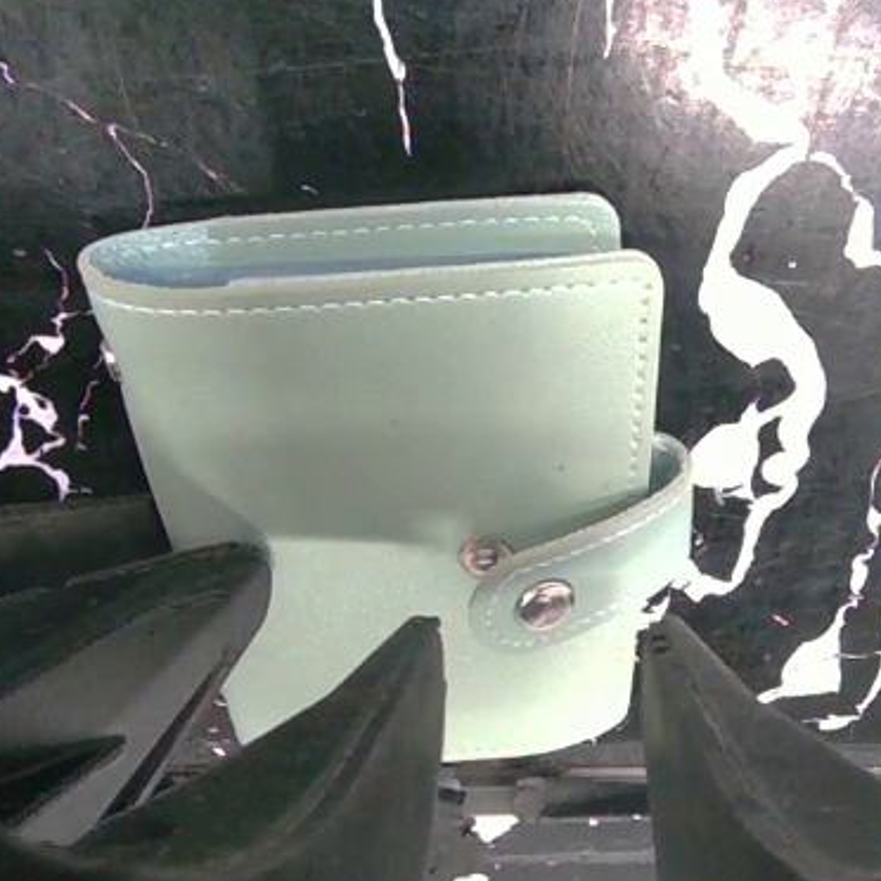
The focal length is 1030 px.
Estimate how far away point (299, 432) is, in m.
0.149
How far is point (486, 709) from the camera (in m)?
0.190
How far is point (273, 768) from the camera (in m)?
0.090
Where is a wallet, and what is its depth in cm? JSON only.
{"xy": [387, 358], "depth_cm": 14.3}
